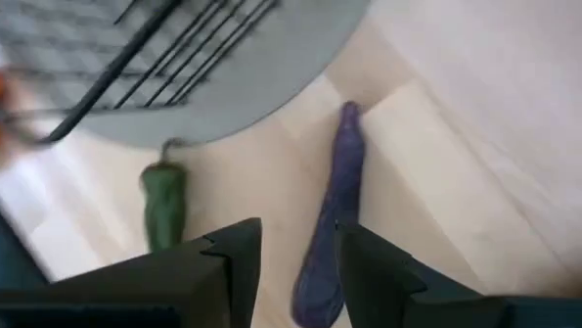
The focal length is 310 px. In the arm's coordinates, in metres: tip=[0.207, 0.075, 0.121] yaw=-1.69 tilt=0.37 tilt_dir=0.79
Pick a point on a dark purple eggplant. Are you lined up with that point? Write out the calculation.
Dark purple eggplant: at (348, 152)
Going straight down, the gripper lands at: (332, 179)
Error right in the picture: about 0.010 m
Error up in the picture: about 0.019 m
Picture right, in the arm's axes = (cos(yaw), sin(yaw)) = (cos(-1.69), sin(-1.69)) = (-0.119, -0.993)
Picture up, in the arm's axes = (-sin(yaw), cos(yaw)) = (0.993, -0.119)
Move = error right * picture right + error up * picture up = 0.010 * (-0.119, -0.993) + 0.019 * (0.993, -0.119) = (0.018, -0.012) m
New position = tip + move = (0.207, 0.075) + (0.018, -0.012) = (0.225, 0.063) m
Distance to move = sqrt(0.018^2 + (-0.012)^2) = 0.022 m
Lined up (within 0.02 m)? 0.022 >= 0.02, so no
